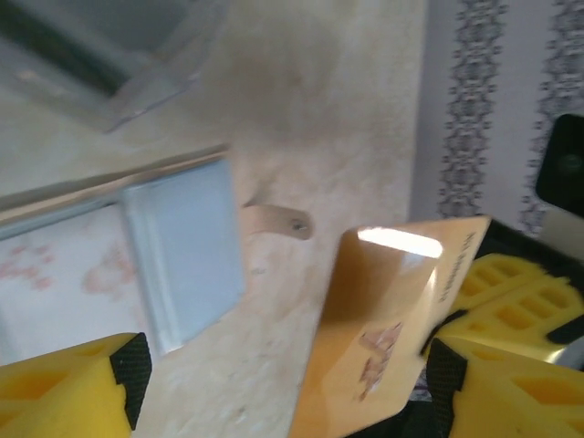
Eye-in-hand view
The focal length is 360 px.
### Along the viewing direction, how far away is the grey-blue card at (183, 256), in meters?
approximately 0.195 m

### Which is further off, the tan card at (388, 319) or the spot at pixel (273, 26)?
the spot at pixel (273, 26)

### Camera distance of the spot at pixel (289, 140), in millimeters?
approximately 284 mm

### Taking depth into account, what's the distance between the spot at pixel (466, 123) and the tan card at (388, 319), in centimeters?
approximately 61.9 cm

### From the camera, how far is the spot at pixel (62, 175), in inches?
approximately 5.7 in

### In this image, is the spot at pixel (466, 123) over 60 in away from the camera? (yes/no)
no

